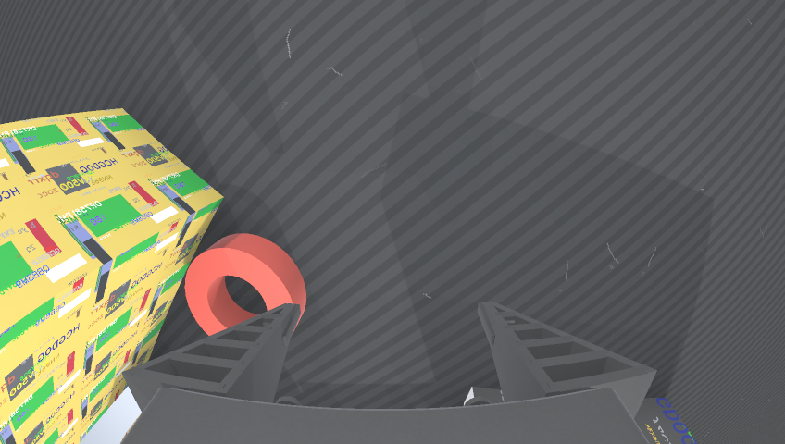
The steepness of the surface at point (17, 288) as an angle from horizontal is 90°.
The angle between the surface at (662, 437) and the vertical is 0°.
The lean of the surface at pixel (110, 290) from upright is 0°.
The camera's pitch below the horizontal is 72°.
